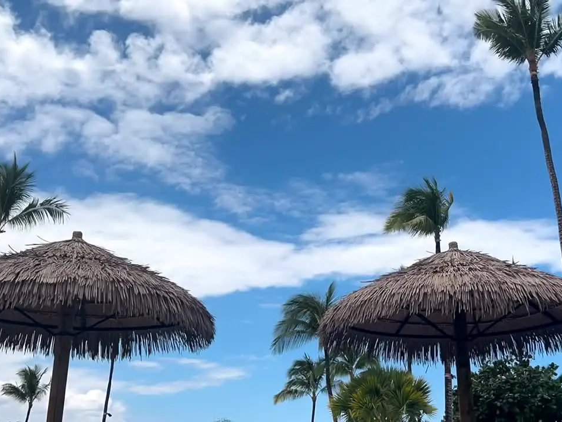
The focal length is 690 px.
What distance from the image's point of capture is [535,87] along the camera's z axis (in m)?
18.4

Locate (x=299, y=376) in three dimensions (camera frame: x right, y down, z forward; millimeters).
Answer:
(946, 8517, 35830)

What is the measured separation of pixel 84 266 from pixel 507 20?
1417 cm

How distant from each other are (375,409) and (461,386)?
7.88ft

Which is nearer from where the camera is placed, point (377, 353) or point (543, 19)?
point (377, 353)

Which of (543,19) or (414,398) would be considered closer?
(414,398)

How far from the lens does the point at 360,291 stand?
32.9 feet

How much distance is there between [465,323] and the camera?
32.9 ft

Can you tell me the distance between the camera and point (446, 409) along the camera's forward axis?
19.6m

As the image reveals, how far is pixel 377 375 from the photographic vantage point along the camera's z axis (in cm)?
1217

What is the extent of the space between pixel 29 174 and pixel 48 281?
15134 mm

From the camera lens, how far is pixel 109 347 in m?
11.2

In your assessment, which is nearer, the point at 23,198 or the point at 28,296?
the point at 28,296

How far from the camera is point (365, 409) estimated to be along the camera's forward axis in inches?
464

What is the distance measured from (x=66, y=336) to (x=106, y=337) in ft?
5.81

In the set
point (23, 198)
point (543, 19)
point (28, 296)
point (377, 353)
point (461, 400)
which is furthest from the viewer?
point (23, 198)

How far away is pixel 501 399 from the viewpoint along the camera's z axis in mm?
14387

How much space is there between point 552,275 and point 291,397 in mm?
28594

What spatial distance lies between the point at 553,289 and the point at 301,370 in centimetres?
2762

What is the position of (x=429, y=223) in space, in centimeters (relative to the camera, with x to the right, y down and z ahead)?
(470, 38, 2219)

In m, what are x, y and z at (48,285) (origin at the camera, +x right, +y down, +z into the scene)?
(-2.76, 0.89, 8.17)

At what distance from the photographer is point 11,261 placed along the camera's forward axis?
8.67m

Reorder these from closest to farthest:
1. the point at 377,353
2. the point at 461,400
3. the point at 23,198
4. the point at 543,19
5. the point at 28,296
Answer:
1. the point at 28,296
2. the point at 461,400
3. the point at 377,353
4. the point at 543,19
5. the point at 23,198
